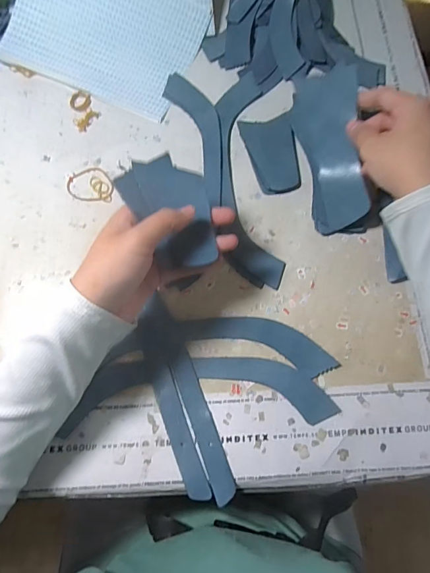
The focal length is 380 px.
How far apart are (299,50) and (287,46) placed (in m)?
0.015

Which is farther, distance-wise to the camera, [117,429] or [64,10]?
[64,10]

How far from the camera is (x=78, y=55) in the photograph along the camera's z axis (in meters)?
0.429

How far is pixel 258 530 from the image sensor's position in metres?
0.355

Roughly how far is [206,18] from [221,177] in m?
0.203

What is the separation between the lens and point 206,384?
33.3cm

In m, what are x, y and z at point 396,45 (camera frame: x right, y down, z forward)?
(0.212, -0.281, 0.446)

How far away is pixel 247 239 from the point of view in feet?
1.234

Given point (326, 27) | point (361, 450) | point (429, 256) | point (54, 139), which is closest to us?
point (429, 256)

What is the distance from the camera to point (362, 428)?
321mm

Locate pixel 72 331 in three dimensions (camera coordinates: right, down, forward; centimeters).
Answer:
(-9.0, 2.8, 24.1)

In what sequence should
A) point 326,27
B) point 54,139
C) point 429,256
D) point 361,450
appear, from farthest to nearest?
point 326,27 → point 54,139 → point 361,450 → point 429,256

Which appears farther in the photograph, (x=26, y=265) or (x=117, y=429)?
(x=26, y=265)

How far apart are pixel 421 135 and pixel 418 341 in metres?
0.175

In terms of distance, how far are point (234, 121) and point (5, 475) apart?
1.262 ft

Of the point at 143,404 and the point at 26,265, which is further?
the point at 26,265

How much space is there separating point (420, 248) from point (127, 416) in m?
0.268

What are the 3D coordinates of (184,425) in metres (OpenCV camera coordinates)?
(-0.026, 0.116, 0.320)

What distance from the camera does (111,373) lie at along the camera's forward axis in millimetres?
330

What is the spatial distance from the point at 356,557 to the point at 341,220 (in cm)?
40.9

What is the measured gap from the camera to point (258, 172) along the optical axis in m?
0.396

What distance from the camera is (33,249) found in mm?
366

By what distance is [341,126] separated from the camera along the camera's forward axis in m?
0.355
